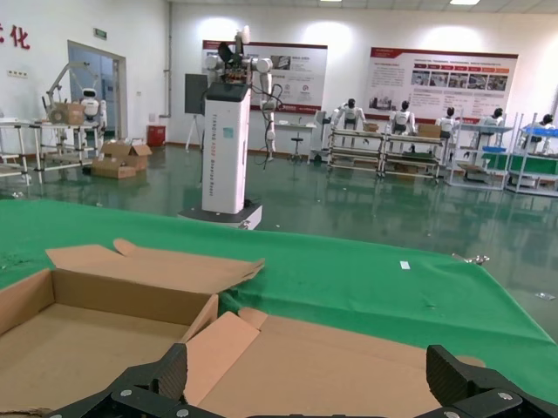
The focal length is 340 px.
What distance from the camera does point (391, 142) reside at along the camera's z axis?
5939mm

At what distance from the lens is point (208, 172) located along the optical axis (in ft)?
8.397

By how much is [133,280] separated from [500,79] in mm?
7080

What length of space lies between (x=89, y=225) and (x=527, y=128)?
242.57 inches

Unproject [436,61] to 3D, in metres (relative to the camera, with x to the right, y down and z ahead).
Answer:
(2.716, -2.618, 5.913)

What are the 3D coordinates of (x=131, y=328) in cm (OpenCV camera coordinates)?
(-19.7, 15.5, 44.7)

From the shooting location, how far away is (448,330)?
19.30 inches

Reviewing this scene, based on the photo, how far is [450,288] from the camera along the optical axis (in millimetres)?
616

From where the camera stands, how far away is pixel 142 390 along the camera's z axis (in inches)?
4.34

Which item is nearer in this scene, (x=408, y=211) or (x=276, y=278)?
(x=276, y=278)

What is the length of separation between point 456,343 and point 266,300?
0.905 feet

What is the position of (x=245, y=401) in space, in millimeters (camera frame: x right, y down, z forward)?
(-33, 180, 320)

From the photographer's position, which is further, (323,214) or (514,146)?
(514,146)

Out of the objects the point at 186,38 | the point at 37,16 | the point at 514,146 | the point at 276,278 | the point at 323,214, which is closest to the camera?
the point at 276,278

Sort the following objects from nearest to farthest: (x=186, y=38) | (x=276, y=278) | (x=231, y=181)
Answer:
1. (x=276, y=278)
2. (x=231, y=181)
3. (x=186, y=38)

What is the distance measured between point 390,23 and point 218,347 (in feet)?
22.442

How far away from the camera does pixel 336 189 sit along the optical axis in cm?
485.1

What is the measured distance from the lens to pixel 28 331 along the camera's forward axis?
42.3 centimetres

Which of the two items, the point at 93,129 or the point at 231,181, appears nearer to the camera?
the point at 231,181

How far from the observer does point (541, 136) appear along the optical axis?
503.5cm

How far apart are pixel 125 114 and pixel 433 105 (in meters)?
5.581

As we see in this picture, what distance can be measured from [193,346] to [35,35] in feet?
19.421

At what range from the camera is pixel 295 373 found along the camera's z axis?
0.374m
